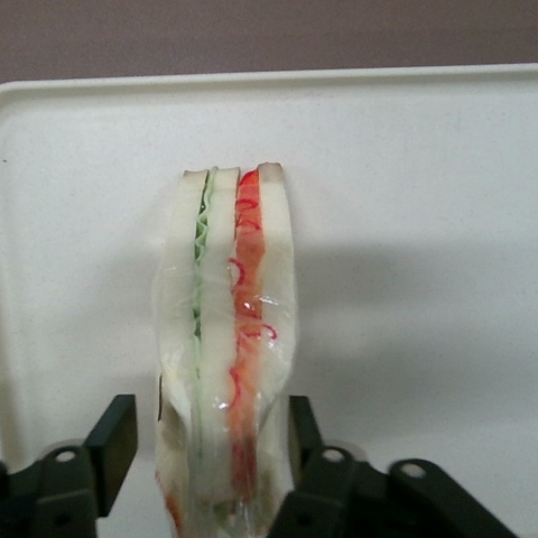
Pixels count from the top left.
For the hand to aim right at the tray at (446, 185), up or down according to its camera?
Answer: up
Determine whether the tray at (446, 185) is positioned to the right of the gripper in the frame. Answer yes or no.
Answer: Yes.
gripper pushed 20 millimetres where it points... still short of the tray at (446, 185)? Answer yes or no.
Answer: Yes.
